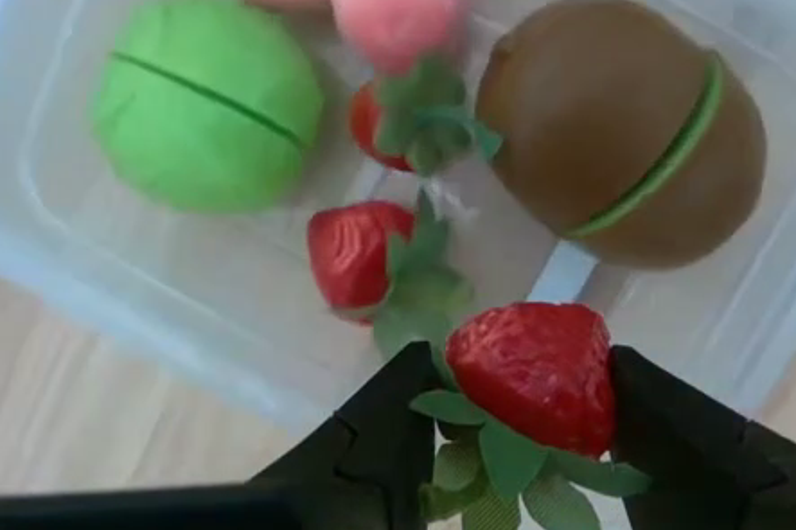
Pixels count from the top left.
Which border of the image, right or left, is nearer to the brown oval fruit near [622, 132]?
right
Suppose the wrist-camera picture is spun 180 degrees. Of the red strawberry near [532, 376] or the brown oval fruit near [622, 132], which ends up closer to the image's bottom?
the brown oval fruit
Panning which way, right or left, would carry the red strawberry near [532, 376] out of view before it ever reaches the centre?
left
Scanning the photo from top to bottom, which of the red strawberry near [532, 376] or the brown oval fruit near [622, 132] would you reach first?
the brown oval fruit
